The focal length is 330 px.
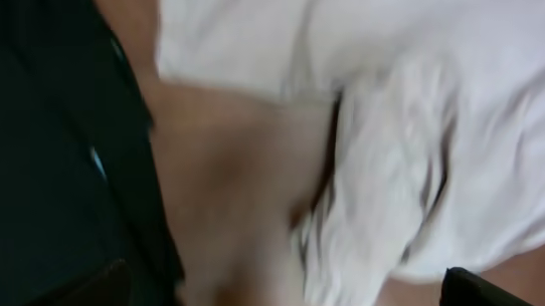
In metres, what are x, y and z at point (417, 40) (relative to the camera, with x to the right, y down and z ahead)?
(0.173, -0.134, 0.382)

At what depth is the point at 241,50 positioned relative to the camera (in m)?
0.388

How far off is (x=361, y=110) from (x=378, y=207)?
0.120 m

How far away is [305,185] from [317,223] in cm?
6.3

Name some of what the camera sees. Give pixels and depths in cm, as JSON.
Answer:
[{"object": "shorts", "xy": [438, 122], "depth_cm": 39.1}]

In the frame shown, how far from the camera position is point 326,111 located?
393 millimetres

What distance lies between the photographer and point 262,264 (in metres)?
0.413

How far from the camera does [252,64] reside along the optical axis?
38.9 centimetres

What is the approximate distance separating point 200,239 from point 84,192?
0.145 meters

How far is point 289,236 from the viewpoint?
40.9 cm

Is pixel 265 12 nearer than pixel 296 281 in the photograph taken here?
Yes

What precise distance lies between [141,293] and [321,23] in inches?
15.15

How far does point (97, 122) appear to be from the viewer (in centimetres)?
38.1

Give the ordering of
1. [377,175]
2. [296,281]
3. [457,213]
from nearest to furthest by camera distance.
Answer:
[377,175] < [457,213] < [296,281]

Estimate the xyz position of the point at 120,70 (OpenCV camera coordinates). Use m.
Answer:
(-0.172, -0.093, 0.380)

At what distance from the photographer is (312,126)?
1.296 ft

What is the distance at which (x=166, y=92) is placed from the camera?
395 mm

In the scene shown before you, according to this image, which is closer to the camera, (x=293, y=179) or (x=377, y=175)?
(x=377, y=175)
